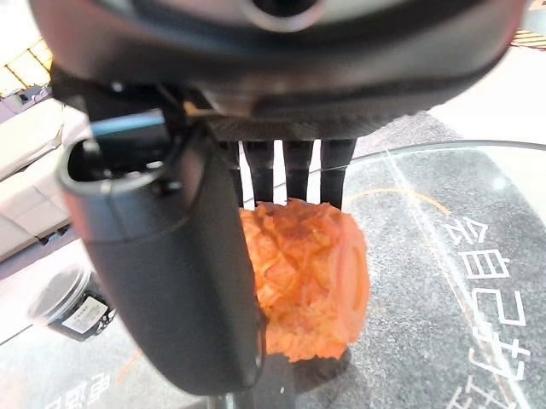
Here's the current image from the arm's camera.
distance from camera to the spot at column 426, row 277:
0.168 metres.
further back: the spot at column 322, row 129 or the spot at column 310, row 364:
The spot at column 310, row 364.
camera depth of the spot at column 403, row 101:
0.052 metres.
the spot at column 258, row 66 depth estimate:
0.044 metres.
